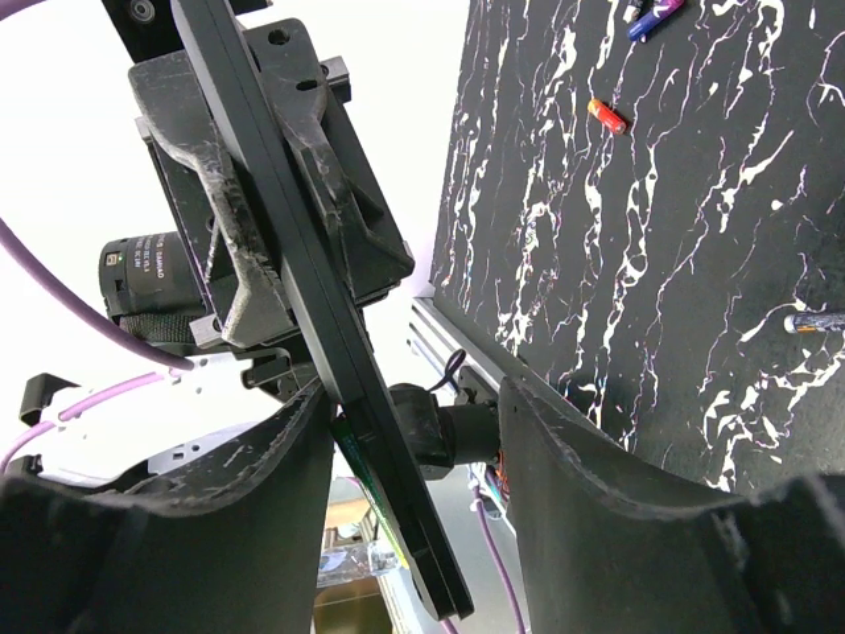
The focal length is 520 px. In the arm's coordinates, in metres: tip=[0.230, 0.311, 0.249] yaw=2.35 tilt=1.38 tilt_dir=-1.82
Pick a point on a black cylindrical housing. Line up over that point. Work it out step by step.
Black cylindrical housing: at (148, 276)
Going straight down, the gripper lands: right of the picture
Gap right in the picture ≈ -0.123 m
Gap up in the picture ≈ 0.053 m
Picture right, in the arm's axes = (cos(yaw), sin(yaw)) = (cos(2.35), sin(2.35)) = (-0.703, 0.711)
Picture up, in the arm's axes = (-sin(yaw), cos(yaw)) = (-0.711, -0.703)
Move = gap right × picture right + gap up × picture up = -0.123 × (-0.703, 0.711) + 0.053 × (-0.711, -0.703) = (0.049, -0.125) m
New position = tip + move = (0.230, 0.311) + (0.049, -0.125) = (0.279, 0.186) m
Distance to move = √(0.049² + (-0.125)²) = 0.134 m
Lined up before moving (within 0.02 m)? 0.134 ≥ 0.02, so no
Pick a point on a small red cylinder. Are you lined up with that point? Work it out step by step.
Small red cylinder: at (606, 115)
Going straight down, the gripper lands: right of the picture
Gap right in the picture ≈ -0.161 m
Gap up in the picture ≈ 0.210 m
Picture right, in the arm's axes = (cos(yaw), sin(yaw)) = (cos(2.35), sin(2.35)) = (-0.703, 0.711)
Picture up, in the arm's axes = (-sin(yaw), cos(yaw)) = (-0.711, -0.703)
Move = gap right × picture right + gap up × picture up = -0.161 × (-0.703, 0.711) + 0.210 × (-0.711, -0.703) = (-0.036, -0.262) m
New position = tip + move = (0.230, 0.311) + (-0.036, -0.262) = (0.194, 0.049) m
Distance to move = √((-0.036)² + (-0.262)²) = 0.264 m
Lined up (within 0.02 m)? 0.264 ≥ 0.02, so no
